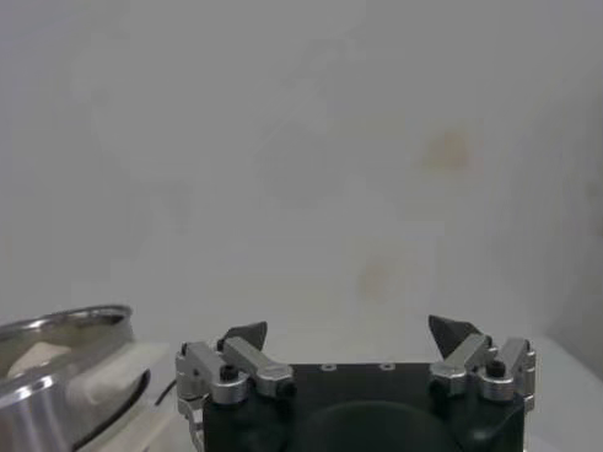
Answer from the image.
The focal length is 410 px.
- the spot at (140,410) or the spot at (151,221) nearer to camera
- The spot at (140,410)
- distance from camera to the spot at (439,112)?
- 62.7 centimeters
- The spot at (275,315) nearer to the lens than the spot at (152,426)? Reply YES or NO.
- NO
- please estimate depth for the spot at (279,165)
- 67.2 centimeters
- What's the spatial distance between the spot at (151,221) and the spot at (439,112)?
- 51.1 centimeters
